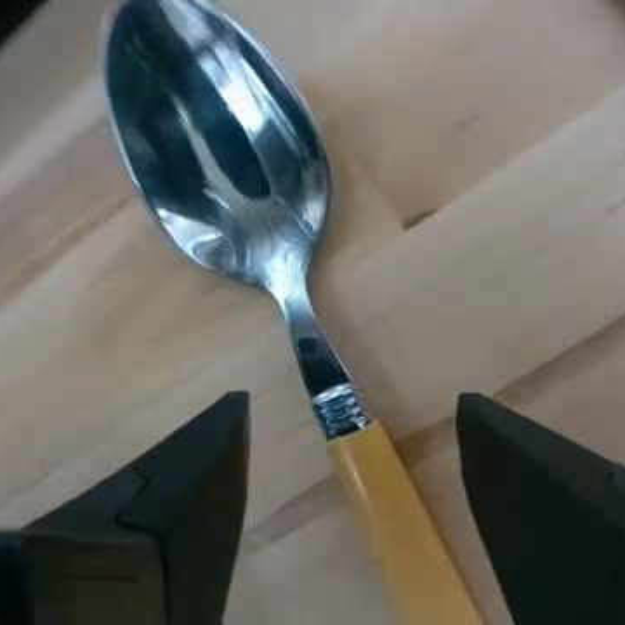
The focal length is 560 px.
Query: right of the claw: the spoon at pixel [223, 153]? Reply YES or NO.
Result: NO
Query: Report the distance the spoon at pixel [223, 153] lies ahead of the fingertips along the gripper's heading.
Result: For the fingertips to be even with the spoon at pixel [223, 153], the arm must advance 24 millimetres.
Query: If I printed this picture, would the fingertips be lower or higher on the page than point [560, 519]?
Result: In the picture, the fingertips appear higher than point [560, 519].
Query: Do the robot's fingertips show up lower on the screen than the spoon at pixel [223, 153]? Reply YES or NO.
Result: YES.
